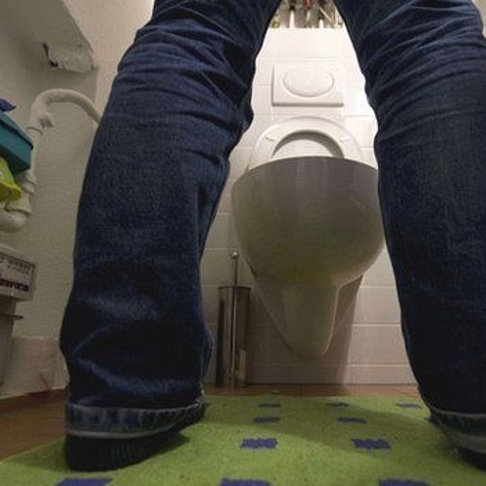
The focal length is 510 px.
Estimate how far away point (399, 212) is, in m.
0.576
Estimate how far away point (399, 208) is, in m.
0.577
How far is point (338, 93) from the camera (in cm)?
163.5
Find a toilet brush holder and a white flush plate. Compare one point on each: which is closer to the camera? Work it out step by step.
Toilet brush holder: pixel (231, 337), depth ≈ 137.0 cm
White flush plate: pixel (308, 85), depth ≈ 164.1 cm
Comparison: 137.0 < 164.1
Closer: toilet brush holder
